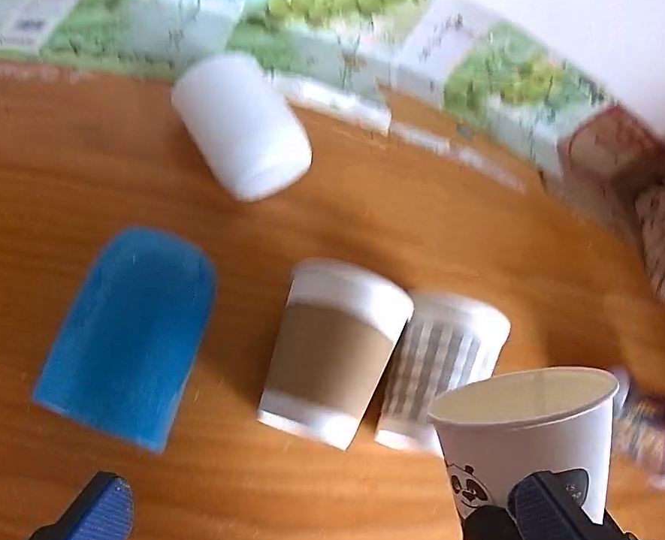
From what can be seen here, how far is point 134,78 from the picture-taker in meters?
0.317

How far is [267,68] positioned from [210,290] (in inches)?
8.84

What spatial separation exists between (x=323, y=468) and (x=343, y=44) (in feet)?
1.222

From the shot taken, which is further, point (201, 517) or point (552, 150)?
point (552, 150)

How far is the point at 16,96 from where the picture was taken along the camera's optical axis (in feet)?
0.905

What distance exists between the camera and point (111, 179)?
278 mm

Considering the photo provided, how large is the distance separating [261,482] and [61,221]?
0.202 metres

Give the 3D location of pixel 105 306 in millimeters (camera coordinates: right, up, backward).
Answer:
(-104, -14, -194)

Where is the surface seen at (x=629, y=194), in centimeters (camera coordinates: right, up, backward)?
(39.7, 11.8, -52.6)

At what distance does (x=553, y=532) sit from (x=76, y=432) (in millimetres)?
233

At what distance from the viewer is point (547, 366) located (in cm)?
35.3

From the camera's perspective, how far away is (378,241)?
1.096 feet

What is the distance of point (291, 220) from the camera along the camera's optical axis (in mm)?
314

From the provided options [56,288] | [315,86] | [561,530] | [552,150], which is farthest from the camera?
[552,150]

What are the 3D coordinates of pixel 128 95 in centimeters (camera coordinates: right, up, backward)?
(-15.1, 13.8, -30.9)

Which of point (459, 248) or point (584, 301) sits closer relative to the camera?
point (459, 248)

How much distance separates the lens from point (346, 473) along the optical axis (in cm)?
25.8

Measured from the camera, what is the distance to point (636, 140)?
1.461 feet

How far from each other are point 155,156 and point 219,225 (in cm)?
7.0

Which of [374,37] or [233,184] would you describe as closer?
[233,184]

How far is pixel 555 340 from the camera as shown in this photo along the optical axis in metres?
0.368

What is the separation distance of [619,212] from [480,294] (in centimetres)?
29.6

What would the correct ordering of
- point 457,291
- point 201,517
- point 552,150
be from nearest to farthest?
point 201,517 → point 457,291 → point 552,150
